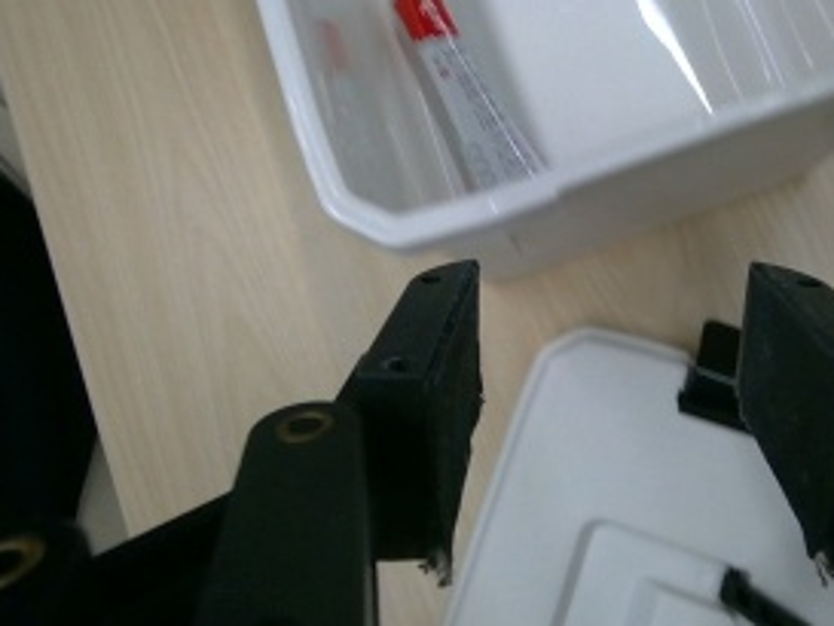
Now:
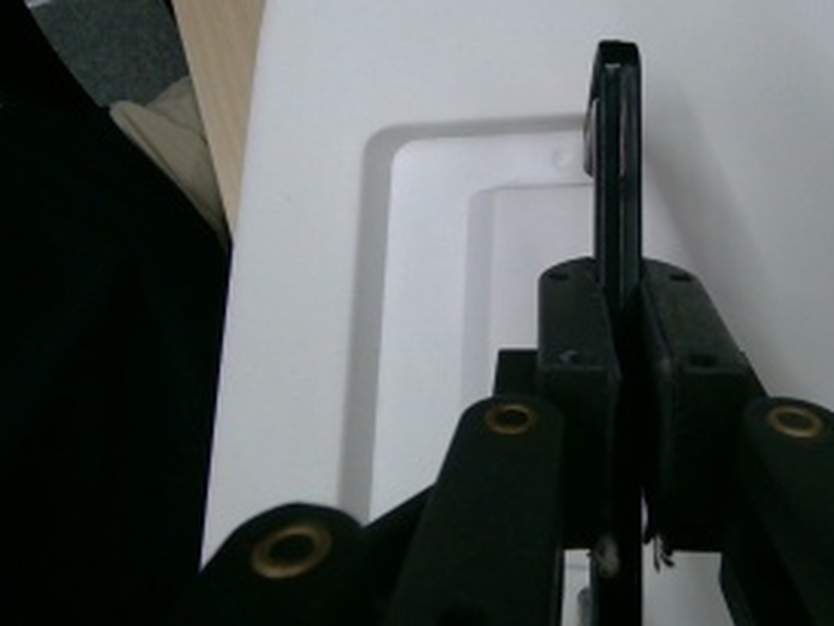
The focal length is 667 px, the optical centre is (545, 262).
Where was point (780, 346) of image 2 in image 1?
out of view
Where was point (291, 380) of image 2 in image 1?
out of view
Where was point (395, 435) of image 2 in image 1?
out of view
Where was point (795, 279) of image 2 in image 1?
out of view
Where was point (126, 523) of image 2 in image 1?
out of view
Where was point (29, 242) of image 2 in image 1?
out of view
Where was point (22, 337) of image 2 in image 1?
out of view
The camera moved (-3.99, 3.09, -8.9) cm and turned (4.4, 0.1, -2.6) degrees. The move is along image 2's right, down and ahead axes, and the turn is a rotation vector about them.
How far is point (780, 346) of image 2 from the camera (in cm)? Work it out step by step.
In image 1: out of view, so can't triangulate
Depth ≈ 11.9 cm
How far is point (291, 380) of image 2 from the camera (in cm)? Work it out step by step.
In image 1: out of view, so can't triangulate
Depth ≈ 14.6 cm
